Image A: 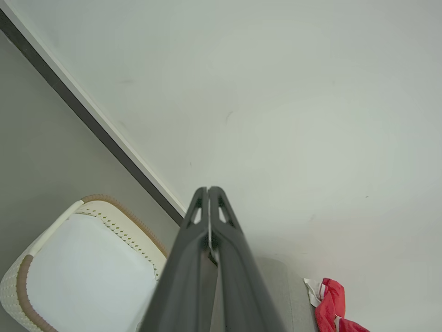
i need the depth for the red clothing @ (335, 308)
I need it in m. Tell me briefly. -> 0.619 m.
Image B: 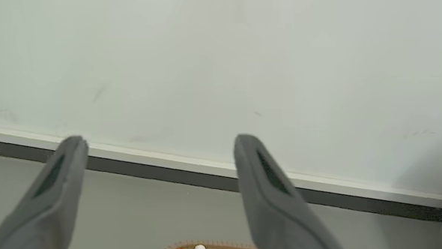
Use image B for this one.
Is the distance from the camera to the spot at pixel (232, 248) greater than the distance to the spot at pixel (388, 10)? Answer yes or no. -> No
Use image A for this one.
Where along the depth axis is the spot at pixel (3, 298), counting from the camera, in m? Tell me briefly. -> 0.294 m.
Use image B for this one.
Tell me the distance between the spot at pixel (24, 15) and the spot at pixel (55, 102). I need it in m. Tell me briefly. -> Around 0.169 m, point to point.
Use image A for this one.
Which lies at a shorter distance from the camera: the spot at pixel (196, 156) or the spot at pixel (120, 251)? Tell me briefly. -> The spot at pixel (120, 251) is closest.
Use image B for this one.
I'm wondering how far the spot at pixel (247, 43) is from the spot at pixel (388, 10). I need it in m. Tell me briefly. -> I'd say 0.205 m.
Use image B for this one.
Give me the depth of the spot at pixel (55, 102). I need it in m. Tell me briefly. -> I'd estimate 0.636 m.
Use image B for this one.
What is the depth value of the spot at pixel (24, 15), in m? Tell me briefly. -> Around 0.534 m.
